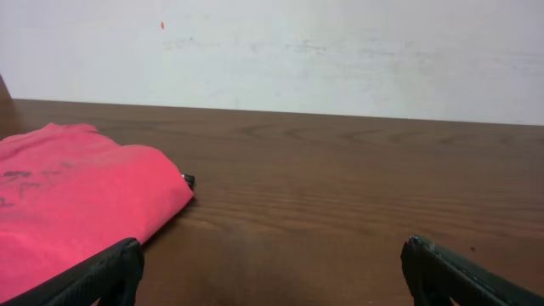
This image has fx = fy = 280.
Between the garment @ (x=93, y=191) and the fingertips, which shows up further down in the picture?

In the picture, the fingertips appear further down.

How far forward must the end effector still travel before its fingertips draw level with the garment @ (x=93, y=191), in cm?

14.7 centimeters.

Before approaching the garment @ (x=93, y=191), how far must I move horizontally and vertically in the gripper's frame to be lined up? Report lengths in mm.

To center the garment @ (x=93, y=191) on the tool axis, the gripper moves 171 millimeters to the left and 75 millimeters down.

